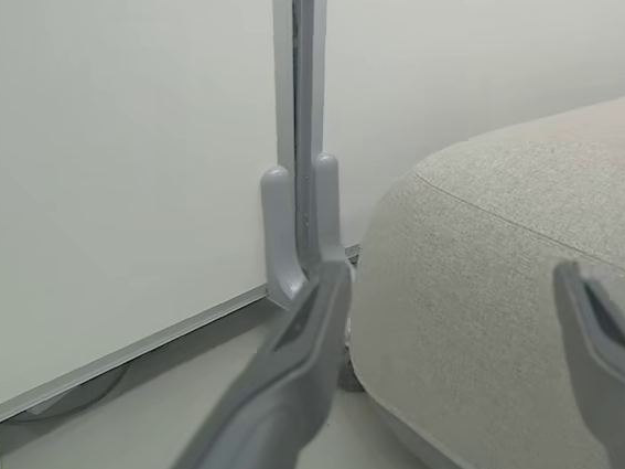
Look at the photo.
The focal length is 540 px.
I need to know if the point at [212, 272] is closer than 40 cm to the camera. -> nope
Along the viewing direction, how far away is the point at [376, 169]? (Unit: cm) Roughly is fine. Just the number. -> 82
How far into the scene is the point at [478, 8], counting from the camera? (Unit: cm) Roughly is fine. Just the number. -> 81
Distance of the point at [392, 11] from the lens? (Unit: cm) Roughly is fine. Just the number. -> 72
